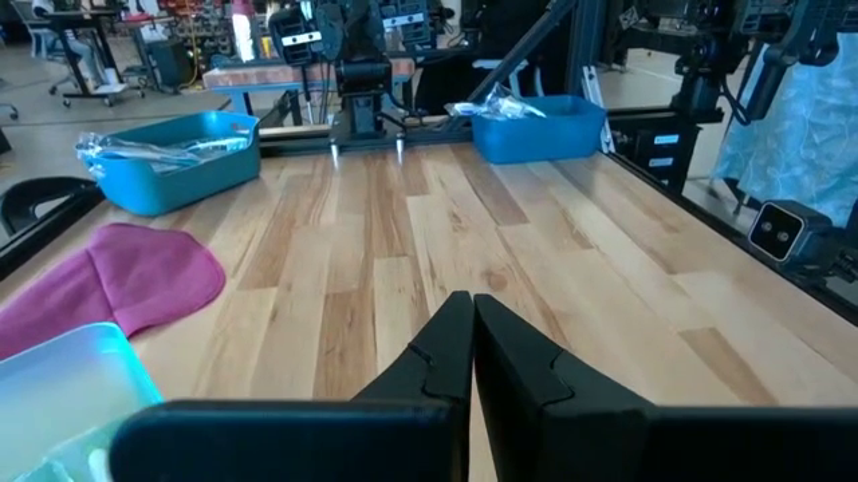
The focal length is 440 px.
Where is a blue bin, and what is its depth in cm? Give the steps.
Pixel: (561, 135)
Endpoints: (473, 134), (604, 124)
Span in the image = √((604 - 473)² + (134 - 124)²) = 131 px
True span ≈ 19.4 cm
Depth = focal length · true span / span in the image = 440 · 19.4 / 131 = 65.2 cm
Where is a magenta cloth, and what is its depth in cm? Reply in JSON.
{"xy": [144, 276], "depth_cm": 40.8}
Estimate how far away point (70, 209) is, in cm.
53.7
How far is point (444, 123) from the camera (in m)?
0.749
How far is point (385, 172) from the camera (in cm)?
64.4
